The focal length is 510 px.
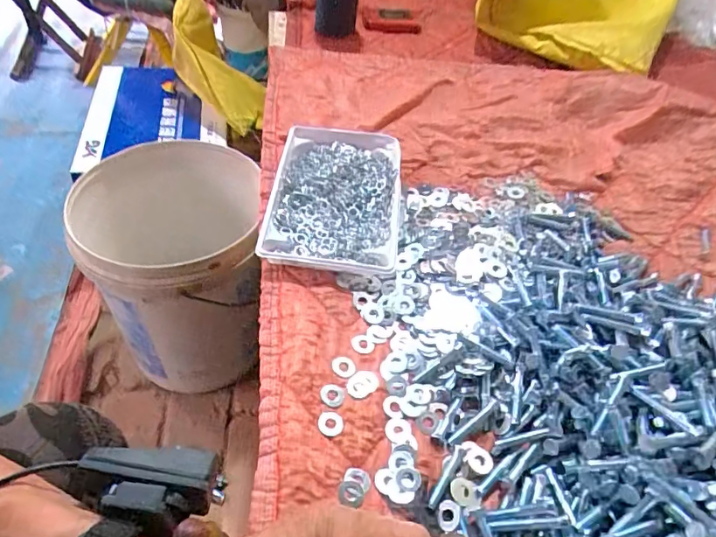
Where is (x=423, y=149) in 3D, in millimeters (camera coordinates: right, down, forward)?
(86, -158, 685)

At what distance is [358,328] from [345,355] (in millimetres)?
34

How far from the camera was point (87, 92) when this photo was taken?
1.261m

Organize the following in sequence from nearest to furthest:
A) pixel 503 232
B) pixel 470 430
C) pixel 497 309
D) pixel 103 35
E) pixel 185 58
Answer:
pixel 470 430
pixel 497 309
pixel 503 232
pixel 185 58
pixel 103 35

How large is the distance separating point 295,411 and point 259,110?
0.758 metres

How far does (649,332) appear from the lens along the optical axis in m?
0.477

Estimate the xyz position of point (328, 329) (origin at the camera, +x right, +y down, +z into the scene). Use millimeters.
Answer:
(-31, 61, 509)

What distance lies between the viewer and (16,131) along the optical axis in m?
1.172

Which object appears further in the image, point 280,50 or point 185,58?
point 185,58

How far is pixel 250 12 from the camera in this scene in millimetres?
1080

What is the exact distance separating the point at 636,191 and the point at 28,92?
1378mm

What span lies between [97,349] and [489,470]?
0.798 m

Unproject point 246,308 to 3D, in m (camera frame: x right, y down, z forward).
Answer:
(-0.173, 0.062, 0.778)

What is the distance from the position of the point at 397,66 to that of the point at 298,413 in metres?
0.560

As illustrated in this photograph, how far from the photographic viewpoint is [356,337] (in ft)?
1.676

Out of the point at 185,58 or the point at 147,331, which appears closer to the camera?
the point at 147,331

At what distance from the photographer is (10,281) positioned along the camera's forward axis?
3.285 feet

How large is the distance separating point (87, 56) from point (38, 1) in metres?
0.223

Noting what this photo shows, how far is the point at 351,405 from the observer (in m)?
0.462

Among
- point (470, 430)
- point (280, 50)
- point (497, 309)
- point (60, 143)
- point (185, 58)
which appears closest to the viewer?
point (470, 430)

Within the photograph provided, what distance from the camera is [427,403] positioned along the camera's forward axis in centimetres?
47.0

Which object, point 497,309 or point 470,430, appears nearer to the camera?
point 470,430

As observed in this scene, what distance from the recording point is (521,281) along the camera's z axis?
53.2cm
